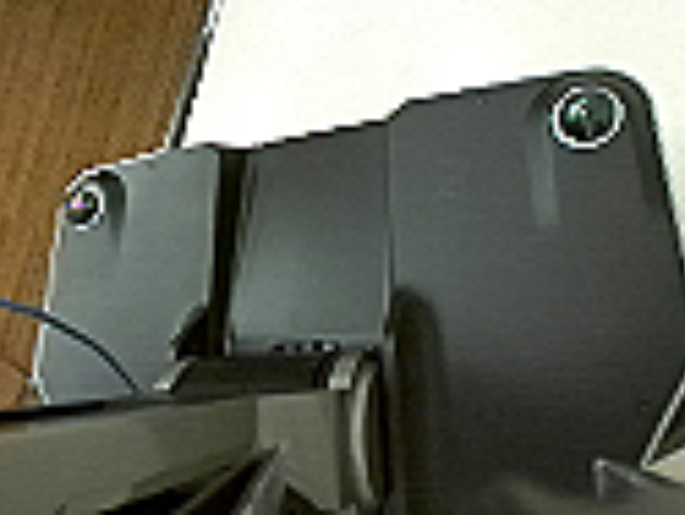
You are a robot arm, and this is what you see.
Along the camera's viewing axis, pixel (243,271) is 0.53 meters out.
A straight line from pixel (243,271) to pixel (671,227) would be 0.39 meters long.
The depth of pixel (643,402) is 0.34 meters.
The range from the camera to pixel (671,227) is 0.36 meters.
